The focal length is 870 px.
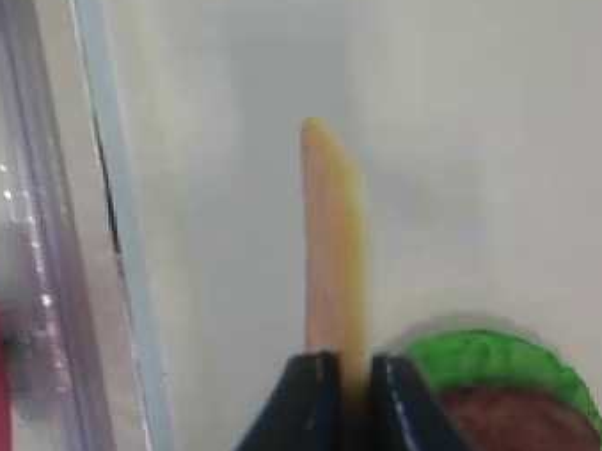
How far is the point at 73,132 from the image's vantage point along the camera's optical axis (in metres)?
0.332

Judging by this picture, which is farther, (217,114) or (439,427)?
(217,114)

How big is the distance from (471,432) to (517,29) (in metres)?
0.165

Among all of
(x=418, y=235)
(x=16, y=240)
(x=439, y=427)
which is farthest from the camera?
(x=418, y=235)

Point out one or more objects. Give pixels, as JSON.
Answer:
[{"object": "cheese", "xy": [331, 233]}]

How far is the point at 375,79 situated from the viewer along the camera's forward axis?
351mm

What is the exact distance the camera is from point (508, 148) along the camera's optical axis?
0.365 meters

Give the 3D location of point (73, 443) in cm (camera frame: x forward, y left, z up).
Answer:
(34.5, 8.7, -8.3)

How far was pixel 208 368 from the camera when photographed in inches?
13.86

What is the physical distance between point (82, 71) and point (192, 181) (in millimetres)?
58

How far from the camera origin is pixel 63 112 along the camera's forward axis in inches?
13.00

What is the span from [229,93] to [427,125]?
0.270 ft

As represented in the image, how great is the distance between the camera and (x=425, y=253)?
1.192 ft

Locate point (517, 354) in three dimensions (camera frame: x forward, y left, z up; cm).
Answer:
(35.1, -8.8, -5.2)

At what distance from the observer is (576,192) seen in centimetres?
37.2

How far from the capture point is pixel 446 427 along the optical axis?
0.313 ft

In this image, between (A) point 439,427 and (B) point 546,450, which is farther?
(B) point 546,450

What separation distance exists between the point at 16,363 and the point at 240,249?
93mm
